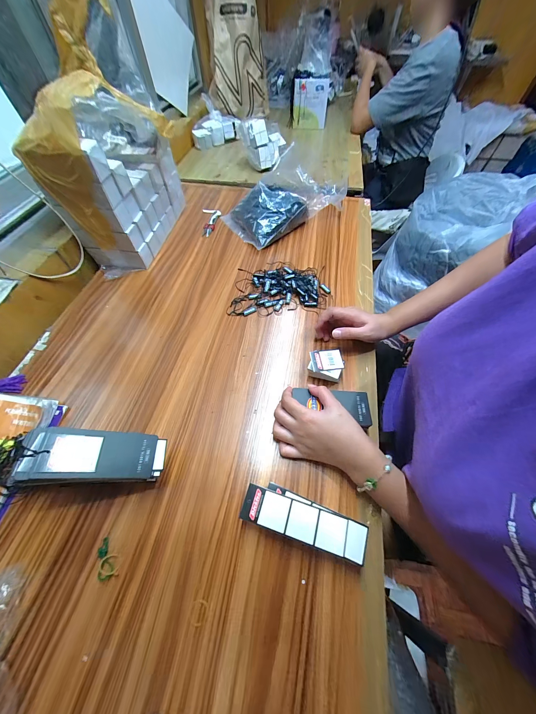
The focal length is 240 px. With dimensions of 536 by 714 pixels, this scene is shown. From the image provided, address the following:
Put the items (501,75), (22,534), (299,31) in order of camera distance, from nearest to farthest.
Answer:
(22,534) < (299,31) < (501,75)

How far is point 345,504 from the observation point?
0.302 m

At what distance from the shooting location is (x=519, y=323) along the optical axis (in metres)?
0.178

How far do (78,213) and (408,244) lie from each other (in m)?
0.893

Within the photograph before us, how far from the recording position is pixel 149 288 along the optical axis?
0.515 metres

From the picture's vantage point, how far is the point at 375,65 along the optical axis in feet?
3.414

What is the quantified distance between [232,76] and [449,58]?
730mm

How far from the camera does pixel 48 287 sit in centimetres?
46.2

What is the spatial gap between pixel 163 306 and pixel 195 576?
439 millimetres

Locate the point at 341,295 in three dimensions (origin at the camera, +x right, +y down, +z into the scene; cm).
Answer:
(15.3, -12.7, 49.2)

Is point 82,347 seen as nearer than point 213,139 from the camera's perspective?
Yes

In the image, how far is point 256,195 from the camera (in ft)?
1.832

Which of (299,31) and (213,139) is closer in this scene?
(213,139)

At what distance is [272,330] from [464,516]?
0.351 metres

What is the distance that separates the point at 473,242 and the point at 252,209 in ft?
2.060

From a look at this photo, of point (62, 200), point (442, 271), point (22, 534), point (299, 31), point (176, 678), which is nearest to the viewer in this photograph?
point (176, 678)

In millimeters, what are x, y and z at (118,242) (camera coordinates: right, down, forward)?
(-306, -234, 486)

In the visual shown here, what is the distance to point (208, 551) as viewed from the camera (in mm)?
282

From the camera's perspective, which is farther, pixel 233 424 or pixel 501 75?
pixel 501 75

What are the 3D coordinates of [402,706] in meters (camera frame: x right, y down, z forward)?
(0.169, 0.438, 0.297)

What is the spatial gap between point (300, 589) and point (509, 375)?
29.4 centimetres

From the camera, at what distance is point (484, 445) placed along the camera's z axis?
181 millimetres

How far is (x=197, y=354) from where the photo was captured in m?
0.423
